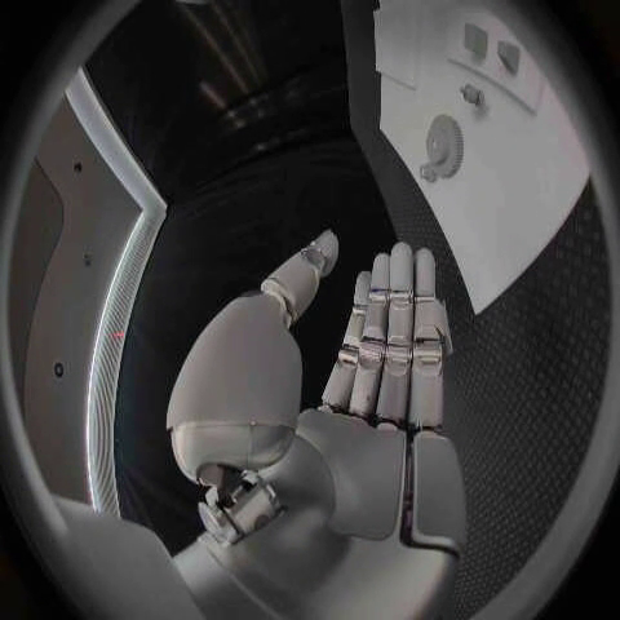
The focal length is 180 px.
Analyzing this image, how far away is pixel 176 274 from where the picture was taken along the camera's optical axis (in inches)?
40.69

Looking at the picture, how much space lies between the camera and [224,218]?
106.8 cm

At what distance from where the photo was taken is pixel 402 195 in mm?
265

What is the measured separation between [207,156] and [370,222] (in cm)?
129.9

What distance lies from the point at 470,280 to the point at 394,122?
240mm

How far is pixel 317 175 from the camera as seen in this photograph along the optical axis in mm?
1020

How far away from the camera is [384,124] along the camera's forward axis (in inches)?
9.89

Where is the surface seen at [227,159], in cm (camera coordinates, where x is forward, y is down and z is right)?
(112.0, -96.1, -67.4)

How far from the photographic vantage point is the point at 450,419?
19.5 cm

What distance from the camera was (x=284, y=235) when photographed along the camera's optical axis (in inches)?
36.44

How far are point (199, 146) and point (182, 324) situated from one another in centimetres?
107.3

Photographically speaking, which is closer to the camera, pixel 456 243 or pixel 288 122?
pixel 456 243

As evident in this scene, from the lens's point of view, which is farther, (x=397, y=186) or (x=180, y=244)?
(x=180, y=244)

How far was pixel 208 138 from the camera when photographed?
0.94 meters

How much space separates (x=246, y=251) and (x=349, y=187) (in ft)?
2.20

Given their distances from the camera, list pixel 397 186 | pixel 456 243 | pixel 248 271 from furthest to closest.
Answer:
pixel 248 271 > pixel 397 186 > pixel 456 243

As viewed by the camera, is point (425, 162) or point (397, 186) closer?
point (425, 162)

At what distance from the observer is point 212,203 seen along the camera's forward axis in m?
1.15

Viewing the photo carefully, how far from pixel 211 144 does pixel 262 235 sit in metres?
0.81

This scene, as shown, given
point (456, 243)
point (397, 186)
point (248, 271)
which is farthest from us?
point (248, 271)

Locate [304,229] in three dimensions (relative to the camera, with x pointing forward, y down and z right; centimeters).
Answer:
(91.6, -35.0, -4.8)

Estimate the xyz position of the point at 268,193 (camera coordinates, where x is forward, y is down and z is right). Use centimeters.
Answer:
(105.0, -61.9, -29.6)

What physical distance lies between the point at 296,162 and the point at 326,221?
53.3 centimetres
